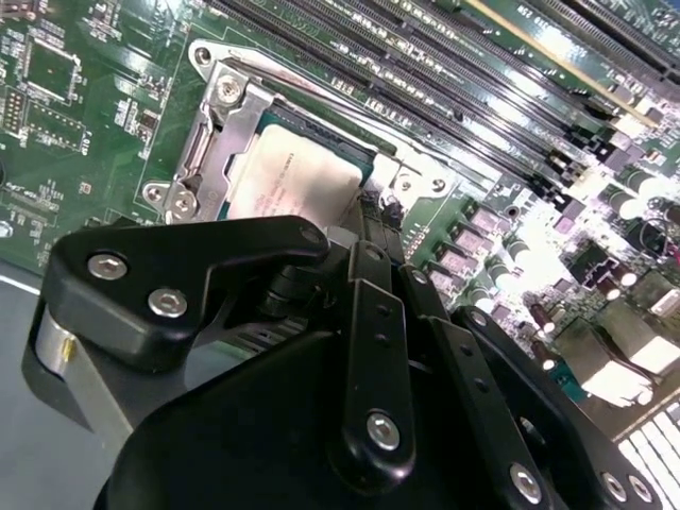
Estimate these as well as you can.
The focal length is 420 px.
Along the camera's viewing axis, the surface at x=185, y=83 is 14 centimetres out.
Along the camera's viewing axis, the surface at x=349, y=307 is 9 centimetres out.
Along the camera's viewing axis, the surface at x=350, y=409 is 6 centimetres out.
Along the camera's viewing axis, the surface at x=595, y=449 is 8 centimetres out.
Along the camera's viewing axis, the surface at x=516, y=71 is 14 centimetres out.
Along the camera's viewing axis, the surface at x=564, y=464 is 8 centimetres out.
